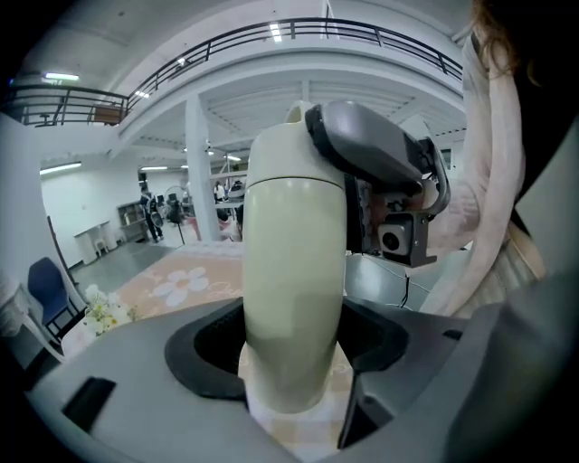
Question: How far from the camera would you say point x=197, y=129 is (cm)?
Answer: 140.1 centimeters

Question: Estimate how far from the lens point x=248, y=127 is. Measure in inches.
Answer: 124.1 inches

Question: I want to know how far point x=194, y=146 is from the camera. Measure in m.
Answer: 1.452 meters

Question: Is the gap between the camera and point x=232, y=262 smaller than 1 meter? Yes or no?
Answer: yes

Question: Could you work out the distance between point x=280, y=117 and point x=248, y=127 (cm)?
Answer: 102.5 centimeters

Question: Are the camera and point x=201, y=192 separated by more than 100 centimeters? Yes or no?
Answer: yes

